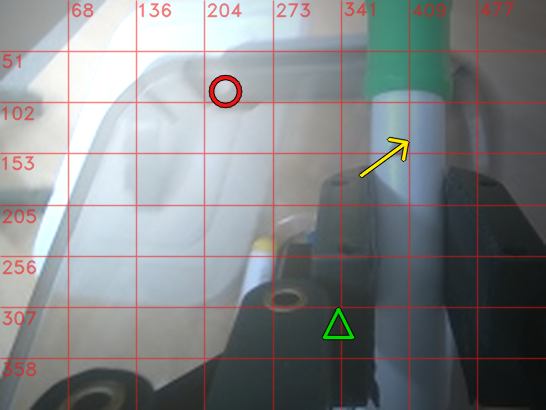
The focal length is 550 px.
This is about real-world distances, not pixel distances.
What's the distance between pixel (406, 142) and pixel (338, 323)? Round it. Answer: 4 centimetres.
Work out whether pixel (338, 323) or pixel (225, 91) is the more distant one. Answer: Pixel (225, 91).
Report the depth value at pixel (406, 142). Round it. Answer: 10 centimetres.
